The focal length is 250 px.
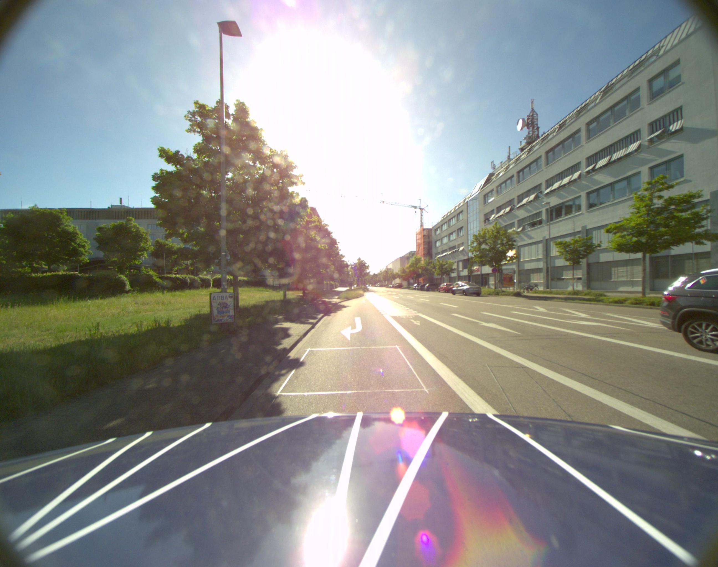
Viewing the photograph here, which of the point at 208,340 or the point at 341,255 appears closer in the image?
the point at 208,340

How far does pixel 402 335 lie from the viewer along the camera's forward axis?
8.10 m

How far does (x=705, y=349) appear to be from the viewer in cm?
488

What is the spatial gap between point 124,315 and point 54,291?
683 inches

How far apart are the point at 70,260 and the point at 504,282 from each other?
45361 millimetres

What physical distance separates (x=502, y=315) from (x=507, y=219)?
33790 millimetres

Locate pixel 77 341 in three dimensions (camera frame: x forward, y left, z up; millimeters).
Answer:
(7363, 8253, -1616)

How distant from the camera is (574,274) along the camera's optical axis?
27.7m

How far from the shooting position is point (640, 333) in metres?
7.35

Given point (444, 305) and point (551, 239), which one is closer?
point (444, 305)

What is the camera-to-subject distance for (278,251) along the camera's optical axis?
35.1ft

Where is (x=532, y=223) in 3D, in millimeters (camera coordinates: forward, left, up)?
(34026, -23193, 8409)

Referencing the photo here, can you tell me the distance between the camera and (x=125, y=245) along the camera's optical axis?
24.9 metres

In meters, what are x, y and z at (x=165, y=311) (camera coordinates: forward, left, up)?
(14.90, 11.53, -1.49)

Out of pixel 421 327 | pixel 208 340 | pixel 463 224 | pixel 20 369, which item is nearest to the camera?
pixel 20 369

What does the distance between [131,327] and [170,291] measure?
74.9ft

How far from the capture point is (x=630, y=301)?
14617mm

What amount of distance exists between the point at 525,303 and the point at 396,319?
12.0m

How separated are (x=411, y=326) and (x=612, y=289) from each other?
2602 centimetres

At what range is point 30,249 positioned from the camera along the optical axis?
2343 centimetres

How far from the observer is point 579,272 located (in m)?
27.0

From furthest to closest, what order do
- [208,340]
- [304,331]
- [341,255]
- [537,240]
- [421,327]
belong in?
[341,255]
[537,240]
[421,327]
[304,331]
[208,340]

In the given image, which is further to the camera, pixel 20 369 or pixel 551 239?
pixel 551 239
